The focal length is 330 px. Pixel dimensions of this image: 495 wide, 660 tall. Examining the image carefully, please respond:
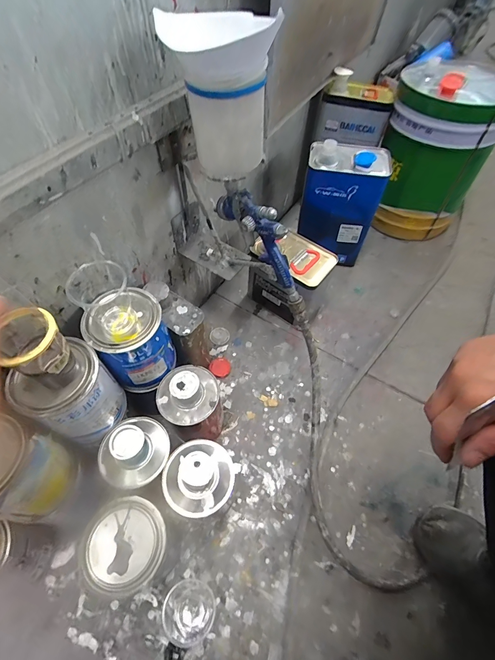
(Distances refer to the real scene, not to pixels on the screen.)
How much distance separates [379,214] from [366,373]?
1.692 ft

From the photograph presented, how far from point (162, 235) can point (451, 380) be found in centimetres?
48.2

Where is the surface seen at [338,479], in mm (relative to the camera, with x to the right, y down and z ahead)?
(166, 273, 599)

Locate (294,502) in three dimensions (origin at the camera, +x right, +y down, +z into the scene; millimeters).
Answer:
(82, 303, 574)

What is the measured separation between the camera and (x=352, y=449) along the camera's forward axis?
0.630 metres

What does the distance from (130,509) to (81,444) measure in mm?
117

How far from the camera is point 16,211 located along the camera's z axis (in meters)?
0.318

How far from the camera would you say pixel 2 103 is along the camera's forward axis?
296 mm

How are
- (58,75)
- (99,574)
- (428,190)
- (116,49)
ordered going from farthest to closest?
(428,190) > (99,574) > (116,49) > (58,75)

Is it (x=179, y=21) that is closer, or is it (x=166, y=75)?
(x=179, y=21)

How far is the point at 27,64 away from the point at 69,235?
0.170 m

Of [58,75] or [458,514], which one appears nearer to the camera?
[58,75]

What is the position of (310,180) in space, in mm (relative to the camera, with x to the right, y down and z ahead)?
(136, -323, 711)

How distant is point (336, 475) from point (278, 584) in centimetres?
19.6

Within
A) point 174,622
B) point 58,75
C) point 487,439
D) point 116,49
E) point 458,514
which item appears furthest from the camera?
point 458,514

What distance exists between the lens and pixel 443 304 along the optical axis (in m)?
0.849

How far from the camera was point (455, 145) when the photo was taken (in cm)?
78.8

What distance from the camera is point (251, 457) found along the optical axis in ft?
2.025

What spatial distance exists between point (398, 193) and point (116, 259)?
2.724 feet

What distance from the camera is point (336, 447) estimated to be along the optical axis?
0.626 metres

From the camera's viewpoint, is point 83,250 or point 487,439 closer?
point 487,439

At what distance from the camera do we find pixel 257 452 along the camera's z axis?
62.3cm

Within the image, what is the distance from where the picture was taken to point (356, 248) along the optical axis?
84.3 cm
